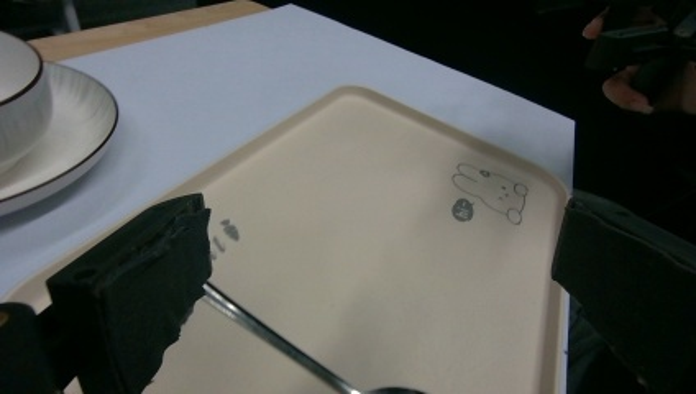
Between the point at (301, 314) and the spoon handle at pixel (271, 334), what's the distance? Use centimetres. 2.0 centimetres
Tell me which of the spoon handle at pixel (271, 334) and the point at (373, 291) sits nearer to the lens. the spoon handle at pixel (271, 334)
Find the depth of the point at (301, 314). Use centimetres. 20.9 centimetres
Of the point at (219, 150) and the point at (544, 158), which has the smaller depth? the point at (219, 150)
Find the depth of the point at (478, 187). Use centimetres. 34.0 centimetres
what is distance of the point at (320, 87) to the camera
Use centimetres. 42.2 centimetres
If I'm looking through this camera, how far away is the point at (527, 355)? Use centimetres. 22.2 centimetres
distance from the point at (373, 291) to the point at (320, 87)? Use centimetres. 27.5 centimetres
